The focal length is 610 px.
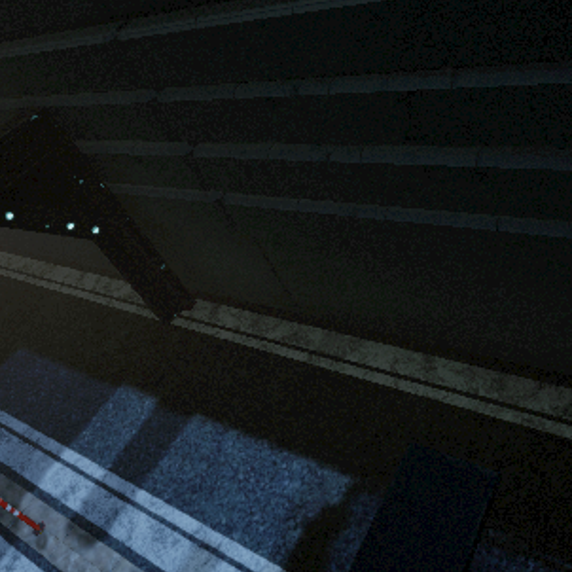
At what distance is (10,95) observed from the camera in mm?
10846

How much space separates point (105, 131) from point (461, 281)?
605 cm

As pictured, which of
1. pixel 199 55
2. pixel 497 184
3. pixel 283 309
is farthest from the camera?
pixel 283 309

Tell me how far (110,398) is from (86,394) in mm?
695

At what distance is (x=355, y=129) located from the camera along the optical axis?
6543 mm

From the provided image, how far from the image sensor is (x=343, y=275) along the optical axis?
31.5ft

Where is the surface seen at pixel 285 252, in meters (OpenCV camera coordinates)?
(0.03, -0.58, 10.09)

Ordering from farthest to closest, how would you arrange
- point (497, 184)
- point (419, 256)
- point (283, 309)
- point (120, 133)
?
point (283, 309) → point (120, 133) → point (419, 256) → point (497, 184)

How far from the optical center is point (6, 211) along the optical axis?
10.5m

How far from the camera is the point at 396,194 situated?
6.99 m

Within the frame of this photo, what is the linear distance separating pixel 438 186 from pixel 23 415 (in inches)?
401

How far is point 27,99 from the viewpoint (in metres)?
10.9

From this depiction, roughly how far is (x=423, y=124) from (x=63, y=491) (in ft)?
29.2

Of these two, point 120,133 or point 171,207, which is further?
point 171,207

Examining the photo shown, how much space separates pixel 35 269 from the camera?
1763cm

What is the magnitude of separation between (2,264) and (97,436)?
893 cm

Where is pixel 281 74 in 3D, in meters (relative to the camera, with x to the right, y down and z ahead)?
(-0.04, -2.36, 6.55)

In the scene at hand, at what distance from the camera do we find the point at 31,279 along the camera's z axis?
17.3m

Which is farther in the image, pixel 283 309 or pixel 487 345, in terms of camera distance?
pixel 283 309

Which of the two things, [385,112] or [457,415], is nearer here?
[385,112]

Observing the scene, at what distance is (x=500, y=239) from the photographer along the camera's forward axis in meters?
6.56

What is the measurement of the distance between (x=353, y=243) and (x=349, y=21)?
11.4ft

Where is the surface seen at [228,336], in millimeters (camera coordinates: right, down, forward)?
(-1019, 882, 12164)
